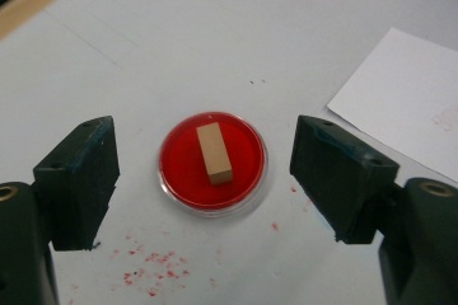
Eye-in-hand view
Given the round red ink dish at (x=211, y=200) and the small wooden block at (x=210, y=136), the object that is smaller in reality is the small wooden block.
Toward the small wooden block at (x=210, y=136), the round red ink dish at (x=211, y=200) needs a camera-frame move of 0.1 cm to the left, 4.2 cm up and 0.6 cm back.
